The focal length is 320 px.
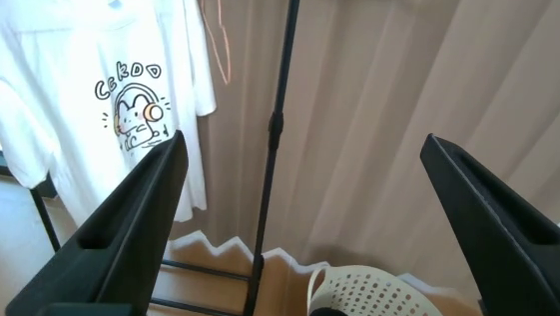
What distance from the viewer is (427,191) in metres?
1.043

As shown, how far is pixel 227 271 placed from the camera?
1324mm

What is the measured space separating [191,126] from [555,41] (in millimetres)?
898

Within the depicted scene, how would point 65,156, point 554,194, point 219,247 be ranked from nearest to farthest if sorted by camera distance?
point 65,156 < point 554,194 < point 219,247

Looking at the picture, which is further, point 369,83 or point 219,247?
point 219,247

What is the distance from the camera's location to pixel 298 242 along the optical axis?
1.307 m

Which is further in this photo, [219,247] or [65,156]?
[219,247]

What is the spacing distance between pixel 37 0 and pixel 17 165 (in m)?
0.300

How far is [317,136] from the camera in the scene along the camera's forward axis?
3.297ft

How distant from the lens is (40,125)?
620mm

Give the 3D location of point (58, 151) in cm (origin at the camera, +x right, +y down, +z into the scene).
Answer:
(-46.6, -1.4, 67.7)

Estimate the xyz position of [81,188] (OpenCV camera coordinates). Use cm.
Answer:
(-48.3, 7.4, 78.3)

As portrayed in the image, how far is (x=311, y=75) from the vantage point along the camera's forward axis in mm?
872

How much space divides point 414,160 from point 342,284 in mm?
465

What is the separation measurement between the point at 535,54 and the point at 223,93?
0.778 meters

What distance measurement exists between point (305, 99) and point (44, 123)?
0.620m

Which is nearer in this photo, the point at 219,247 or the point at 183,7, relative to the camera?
the point at 183,7

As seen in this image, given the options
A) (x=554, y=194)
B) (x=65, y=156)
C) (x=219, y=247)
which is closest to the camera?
(x=65, y=156)

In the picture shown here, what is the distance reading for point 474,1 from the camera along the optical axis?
2.246 ft

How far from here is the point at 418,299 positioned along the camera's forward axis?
1014mm

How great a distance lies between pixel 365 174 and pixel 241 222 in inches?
22.63

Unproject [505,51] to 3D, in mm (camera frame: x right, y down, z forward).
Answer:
(521, -246, 738)

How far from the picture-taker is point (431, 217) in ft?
3.648
